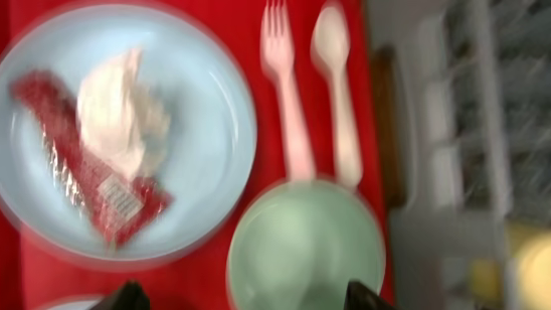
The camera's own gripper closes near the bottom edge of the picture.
[INFO] fingertip advance needed to reach the spoon at (330, 40): 25 cm.
[INFO] the red wrapper at (124, 204) lateral position vs fingertips: Left: 9 cm.
[INFO] Tool tip up/down in camera frame to the fork at (277, 43): Up.
[INFO] fingertips to the plate at (189, 70): Left: 5 cm, up: 4 cm and forward: 20 cm.
[INFO] lateral and vertical gripper move to the spoon at (330, 40): Right: 7 cm and up: 6 cm.
[INFO] forward distance from the fingertips along the approach axis to the red wrapper at (124, 204): 14 cm.
